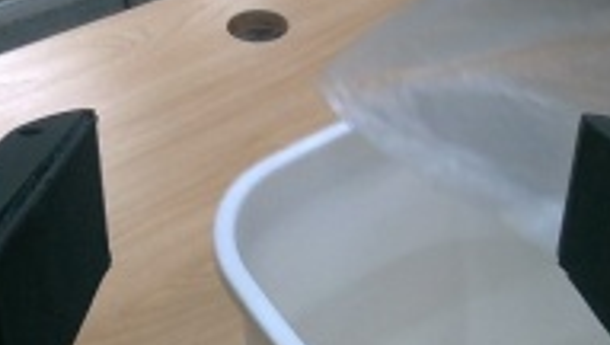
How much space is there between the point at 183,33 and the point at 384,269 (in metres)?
0.344

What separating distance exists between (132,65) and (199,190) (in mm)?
144

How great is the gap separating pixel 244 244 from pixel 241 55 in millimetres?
350

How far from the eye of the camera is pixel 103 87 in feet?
1.604

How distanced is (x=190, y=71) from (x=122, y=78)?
48 mm

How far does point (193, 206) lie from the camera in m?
0.406

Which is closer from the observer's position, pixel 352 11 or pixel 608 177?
pixel 608 177

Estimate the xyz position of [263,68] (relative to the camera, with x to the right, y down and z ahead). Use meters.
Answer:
(-0.030, -0.076, 0.512)

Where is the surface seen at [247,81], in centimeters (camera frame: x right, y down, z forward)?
(-4.1, -6.5, 50.0)

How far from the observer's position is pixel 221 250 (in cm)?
17.7

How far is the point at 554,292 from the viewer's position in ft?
0.833

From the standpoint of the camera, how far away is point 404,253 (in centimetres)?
25.8

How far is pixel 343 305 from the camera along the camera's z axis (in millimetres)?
252

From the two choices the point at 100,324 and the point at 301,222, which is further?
the point at 100,324

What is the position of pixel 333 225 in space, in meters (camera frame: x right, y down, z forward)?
(0.010, 0.017, 0.230)

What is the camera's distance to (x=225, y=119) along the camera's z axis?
18.37 inches

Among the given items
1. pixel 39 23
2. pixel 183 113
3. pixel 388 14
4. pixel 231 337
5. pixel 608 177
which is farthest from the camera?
pixel 39 23

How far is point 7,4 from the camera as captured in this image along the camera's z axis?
174.6 centimetres

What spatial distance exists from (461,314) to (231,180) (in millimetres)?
181

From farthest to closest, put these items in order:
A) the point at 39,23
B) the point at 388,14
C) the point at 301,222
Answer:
the point at 39,23, the point at 388,14, the point at 301,222

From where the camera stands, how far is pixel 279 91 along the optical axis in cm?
49.3

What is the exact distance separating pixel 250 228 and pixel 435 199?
0.087m

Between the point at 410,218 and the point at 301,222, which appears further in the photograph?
the point at 410,218
